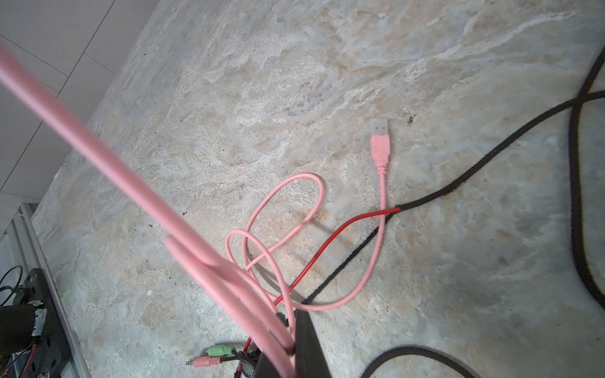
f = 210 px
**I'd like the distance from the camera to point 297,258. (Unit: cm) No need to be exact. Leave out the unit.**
20

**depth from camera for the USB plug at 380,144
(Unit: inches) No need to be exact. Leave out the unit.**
8

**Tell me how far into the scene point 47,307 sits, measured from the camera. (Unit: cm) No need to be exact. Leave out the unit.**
33

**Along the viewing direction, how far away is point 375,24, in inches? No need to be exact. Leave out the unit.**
9

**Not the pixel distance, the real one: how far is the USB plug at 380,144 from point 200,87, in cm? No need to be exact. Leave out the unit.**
29

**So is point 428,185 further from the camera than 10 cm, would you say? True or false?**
True

